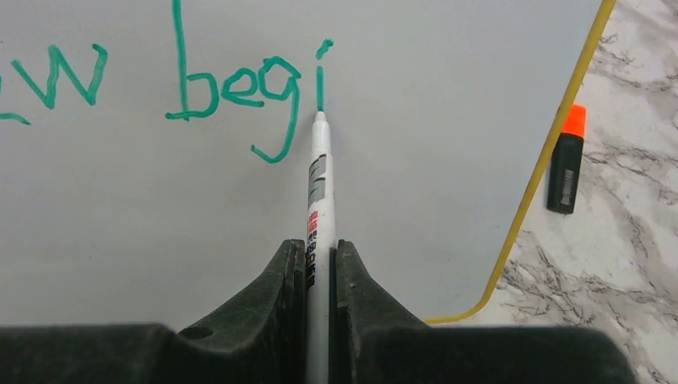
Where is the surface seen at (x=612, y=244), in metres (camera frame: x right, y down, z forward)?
(0.253, 0.048, 0.393)

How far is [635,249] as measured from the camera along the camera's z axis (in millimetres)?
395

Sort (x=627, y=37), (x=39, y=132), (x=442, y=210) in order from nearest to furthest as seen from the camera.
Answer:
(x=39, y=132) → (x=442, y=210) → (x=627, y=37)

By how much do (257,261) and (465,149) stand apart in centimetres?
13.3

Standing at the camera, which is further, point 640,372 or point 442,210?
point 640,372

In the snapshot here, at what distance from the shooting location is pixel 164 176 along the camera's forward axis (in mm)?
208

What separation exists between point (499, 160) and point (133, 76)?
0.18m

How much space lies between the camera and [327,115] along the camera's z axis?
198mm

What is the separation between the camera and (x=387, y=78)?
7.46 inches

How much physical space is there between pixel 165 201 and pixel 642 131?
0.45 meters

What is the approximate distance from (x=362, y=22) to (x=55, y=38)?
120 mm

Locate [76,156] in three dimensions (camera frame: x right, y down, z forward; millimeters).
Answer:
(-121, -16, 197)

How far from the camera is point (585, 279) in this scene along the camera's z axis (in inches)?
14.97

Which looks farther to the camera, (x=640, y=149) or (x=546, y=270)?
(x=640, y=149)

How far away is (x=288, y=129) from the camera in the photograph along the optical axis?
0.20m

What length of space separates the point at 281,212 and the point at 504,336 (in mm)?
203

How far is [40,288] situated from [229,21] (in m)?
0.20

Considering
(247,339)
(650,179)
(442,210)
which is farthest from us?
(650,179)

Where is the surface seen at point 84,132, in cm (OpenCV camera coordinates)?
(-11.4, -2.7, 19.0)

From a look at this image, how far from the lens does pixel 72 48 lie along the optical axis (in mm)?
168

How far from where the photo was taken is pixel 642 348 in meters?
0.37

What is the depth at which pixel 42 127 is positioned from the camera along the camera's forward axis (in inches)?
7.34

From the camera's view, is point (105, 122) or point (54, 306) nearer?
point (105, 122)
